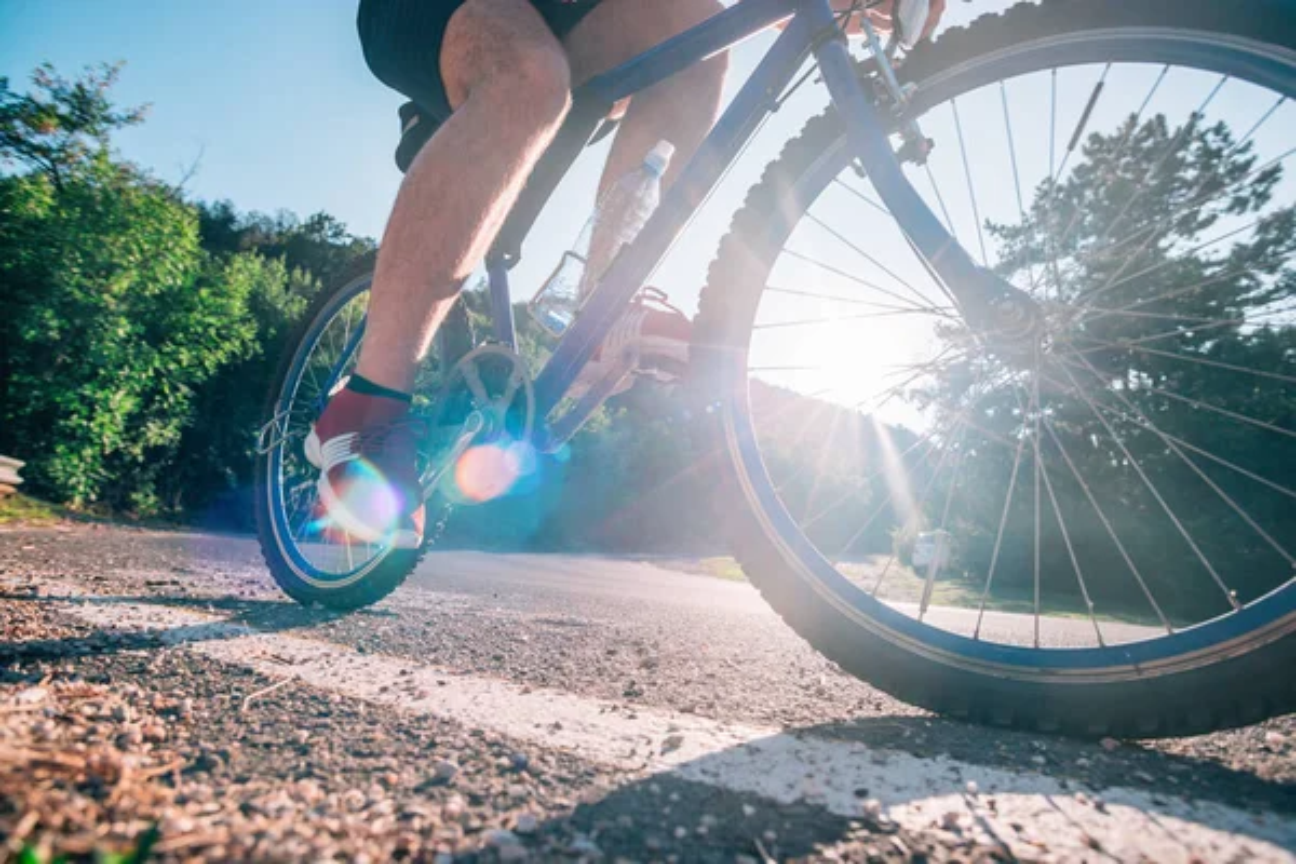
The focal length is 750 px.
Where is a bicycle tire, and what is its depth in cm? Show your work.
Location: (264, 493)
Edge pixels: (325, 605), (368, 255)
Apparent span = sqrt((368 - 325)^2 + (605 - 255)^2) = 353 px
Physical span: about 57.9 cm
Distance = focal length * physical span / apparent span = 750 * 57.9 / 353 = 123.0 cm
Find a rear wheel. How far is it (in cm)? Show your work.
Location: (292, 478)
Edge pixels: (314, 603), (366, 262)
Apparent span = sqrt((366 - 314)^2 + (603 - 262)^2) = 345 px
Physical span: about 61.1 cm
Distance = focal length * physical span / apparent span = 750 * 61.1 / 345 = 132.8 cm
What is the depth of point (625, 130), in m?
1.142
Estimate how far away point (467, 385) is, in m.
1.099
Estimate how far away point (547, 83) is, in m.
0.891
